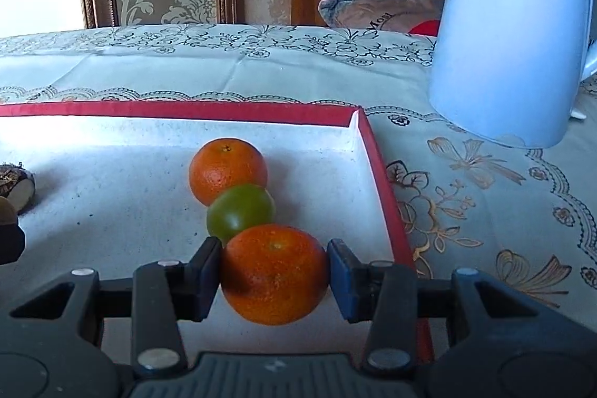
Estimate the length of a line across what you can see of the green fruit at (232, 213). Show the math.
Real size ~ 3.4 cm
Edges: (206, 226), (270, 195)
Apparent size = sqrt((270 - 206)**2 + (226 - 195)**2) = 71 px
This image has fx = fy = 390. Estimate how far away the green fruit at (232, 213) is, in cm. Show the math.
Depth = focal length * real size / apparent size = 390 * 3.4 / 71 = 18.7 cm
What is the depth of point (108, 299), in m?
0.085
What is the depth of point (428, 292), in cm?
8.5
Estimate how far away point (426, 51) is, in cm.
48.4
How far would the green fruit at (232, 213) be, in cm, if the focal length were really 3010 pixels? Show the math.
Depth = focal length * real size / apparent size = 3010 * 3.4 / 71 = 144.1 cm
